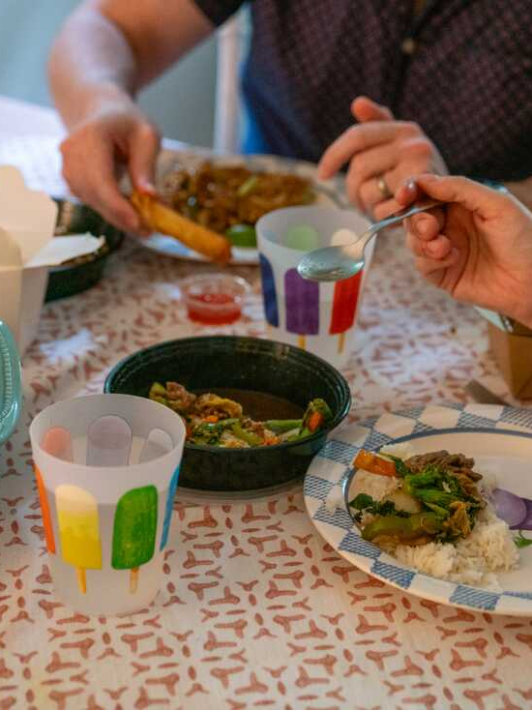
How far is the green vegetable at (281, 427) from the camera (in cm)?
92.1
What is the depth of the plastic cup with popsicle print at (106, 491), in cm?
71.3
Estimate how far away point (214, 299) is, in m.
1.218
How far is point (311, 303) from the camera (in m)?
1.094
